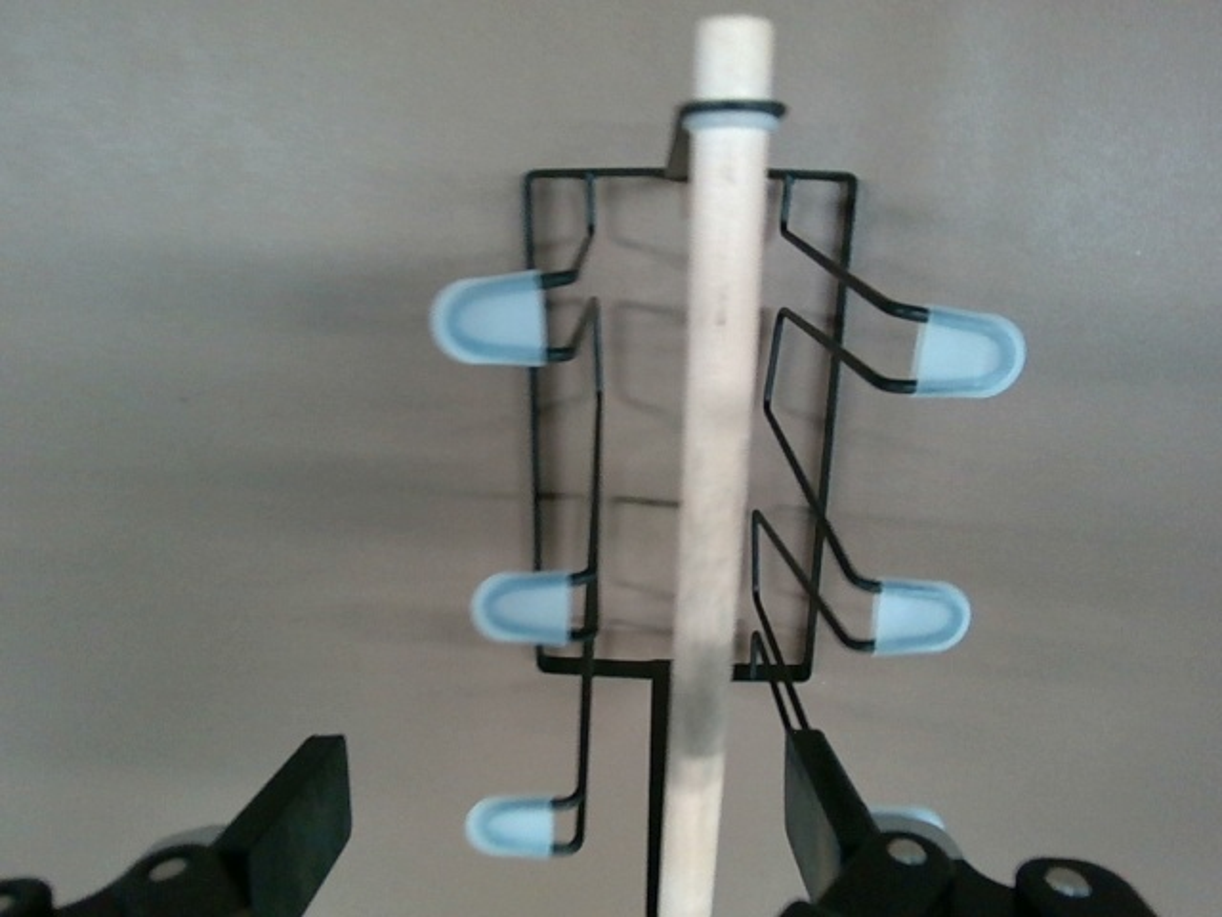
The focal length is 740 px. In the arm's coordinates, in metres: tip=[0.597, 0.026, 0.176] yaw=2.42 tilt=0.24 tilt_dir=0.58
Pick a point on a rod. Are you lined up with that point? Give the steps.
Rod: at (732, 42)
Where the gripper would land: (618, 480)
Offset right in the image: about 0.032 m
Offset up in the image: about 0.139 m
Image right, in the arm's axes = (cos(yaw), sin(yaw)) = (cos(2.42), sin(2.42)) = (-0.751, 0.661)
Image up, in the arm's axes = (-sin(yaw), cos(yaw)) = (-0.661, -0.751)
Move = offset right * image right + offset up * image up = 0.032 * (-0.751, 0.661) + 0.139 * (-0.661, -0.751) = (-0.116, -0.083) m
Target = tip + move = (0.597, 0.026) + (-0.116, -0.083) = (0.481, -0.057) m
Distance to move = sqrt((-0.116)^2 + (-0.083)^2) = 0.143 m
Lined up (within 0.02 m)? 0.143 >= 0.02, so no
